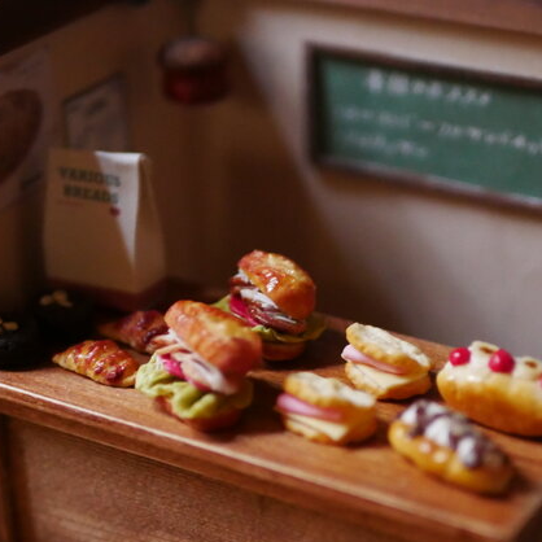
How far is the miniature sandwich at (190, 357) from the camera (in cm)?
30.5
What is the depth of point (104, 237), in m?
0.339
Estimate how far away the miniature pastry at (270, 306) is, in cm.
33.3
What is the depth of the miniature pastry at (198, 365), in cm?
30.5
